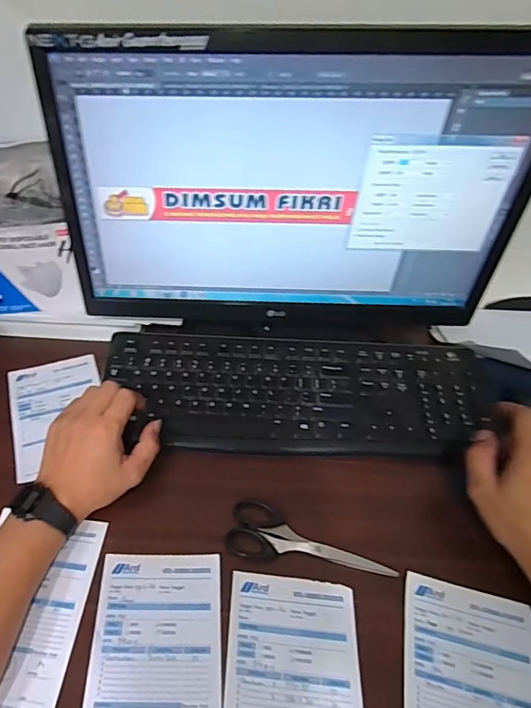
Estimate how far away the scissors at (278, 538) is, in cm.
44.2
